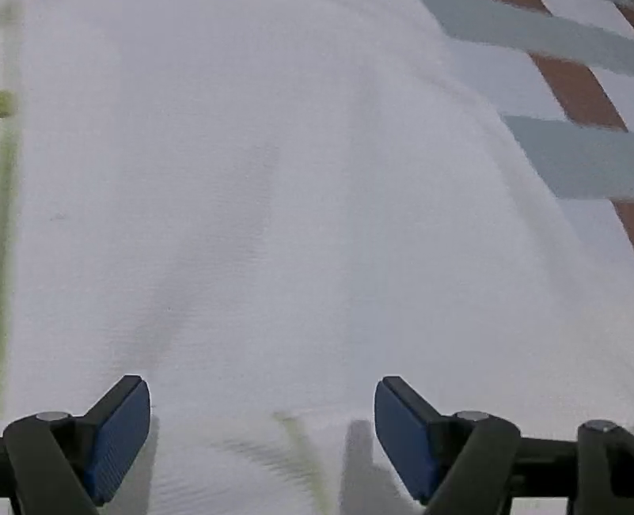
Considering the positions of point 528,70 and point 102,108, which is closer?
point 102,108

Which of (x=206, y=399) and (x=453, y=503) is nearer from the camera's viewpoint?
(x=453, y=503)

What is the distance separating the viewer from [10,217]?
0.673 ft

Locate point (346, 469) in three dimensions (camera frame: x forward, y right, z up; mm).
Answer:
(189, 11, -71)

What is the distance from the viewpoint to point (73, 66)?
25.0 centimetres

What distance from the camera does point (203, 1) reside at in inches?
11.69

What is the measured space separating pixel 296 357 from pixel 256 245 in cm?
4.8

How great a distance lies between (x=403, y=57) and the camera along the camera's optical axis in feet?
1.049

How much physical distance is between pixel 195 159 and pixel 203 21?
0.095m

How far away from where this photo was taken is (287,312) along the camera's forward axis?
21.7cm

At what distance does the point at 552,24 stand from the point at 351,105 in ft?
0.822

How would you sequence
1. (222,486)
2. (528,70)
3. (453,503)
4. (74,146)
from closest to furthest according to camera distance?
(453,503)
(222,486)
(74,146)
(528,70)

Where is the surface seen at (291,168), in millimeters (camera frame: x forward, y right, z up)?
(252, -11, 38)

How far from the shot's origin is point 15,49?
24.7 cm

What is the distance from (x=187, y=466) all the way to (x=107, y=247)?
8.7cm

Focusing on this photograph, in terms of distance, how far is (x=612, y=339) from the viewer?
0.257 meters

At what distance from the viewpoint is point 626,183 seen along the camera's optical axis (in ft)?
1.099
